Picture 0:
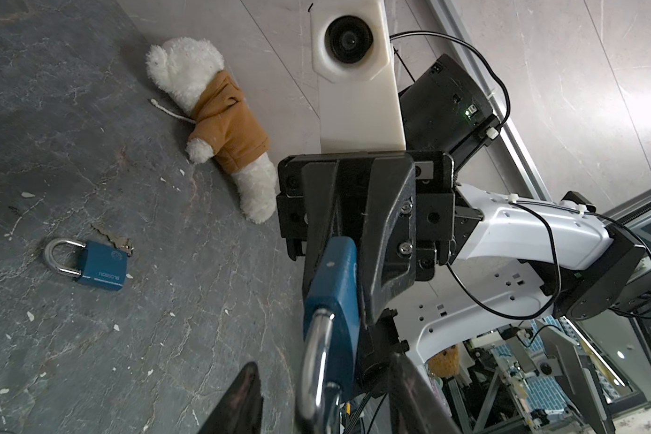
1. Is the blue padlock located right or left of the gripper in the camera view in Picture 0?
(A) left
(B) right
A
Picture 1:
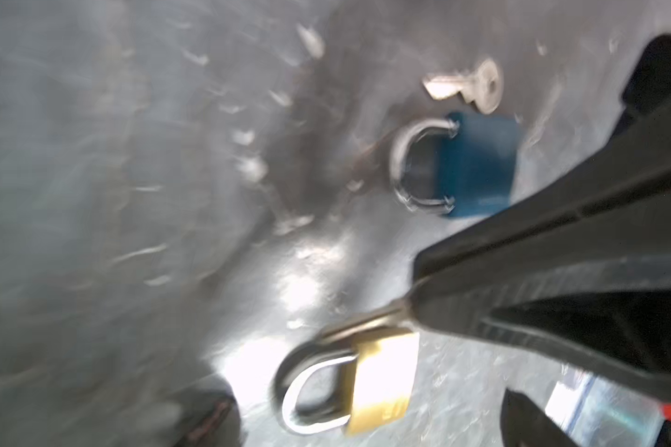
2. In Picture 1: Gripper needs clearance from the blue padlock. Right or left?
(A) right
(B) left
B
